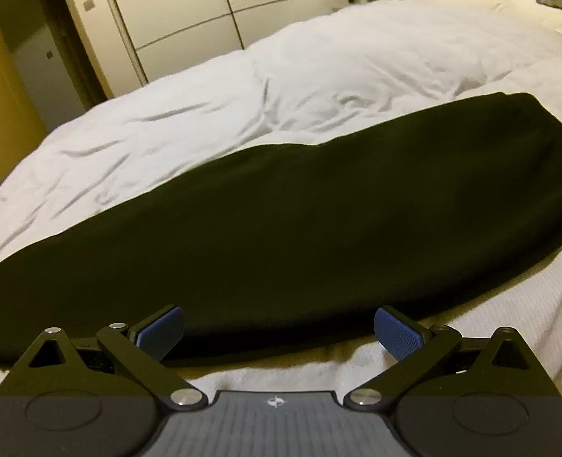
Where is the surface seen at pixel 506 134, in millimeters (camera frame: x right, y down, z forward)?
(207, -90, 213)

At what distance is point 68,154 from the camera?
696 mm

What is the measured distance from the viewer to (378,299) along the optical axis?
16.2 centimetres

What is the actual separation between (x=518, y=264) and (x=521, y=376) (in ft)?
0.47

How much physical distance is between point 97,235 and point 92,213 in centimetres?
15.1

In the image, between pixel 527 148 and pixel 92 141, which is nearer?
pixel 527 148

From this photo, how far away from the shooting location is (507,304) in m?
0.15

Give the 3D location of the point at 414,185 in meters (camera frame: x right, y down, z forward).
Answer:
(0.105, -0.034, 0.221)

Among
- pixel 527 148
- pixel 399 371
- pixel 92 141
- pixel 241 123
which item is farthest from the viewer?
pixel 92 141

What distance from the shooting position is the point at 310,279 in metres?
0.19

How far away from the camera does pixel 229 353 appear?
0.566ft

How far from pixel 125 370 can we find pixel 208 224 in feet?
0.66

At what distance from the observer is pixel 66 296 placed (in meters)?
0.25

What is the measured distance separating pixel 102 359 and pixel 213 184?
0.24 metres

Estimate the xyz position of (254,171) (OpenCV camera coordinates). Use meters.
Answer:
(-0.027, -0.057, 0.300)

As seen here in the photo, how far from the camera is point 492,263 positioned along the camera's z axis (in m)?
0.15

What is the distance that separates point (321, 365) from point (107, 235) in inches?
10.53

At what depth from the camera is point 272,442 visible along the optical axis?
44 millimetres

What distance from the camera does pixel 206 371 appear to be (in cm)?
17.0

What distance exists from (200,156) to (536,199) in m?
0.44

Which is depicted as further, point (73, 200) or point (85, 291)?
point (73, 200)

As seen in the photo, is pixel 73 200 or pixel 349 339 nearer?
pixel 349 339

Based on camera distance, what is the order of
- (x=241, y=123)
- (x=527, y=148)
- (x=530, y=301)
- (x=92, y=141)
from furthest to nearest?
1. (x=92, y=141)
2. (x=241, y=123)
3. (x=527, y=148)
4. (x=530, y=301)
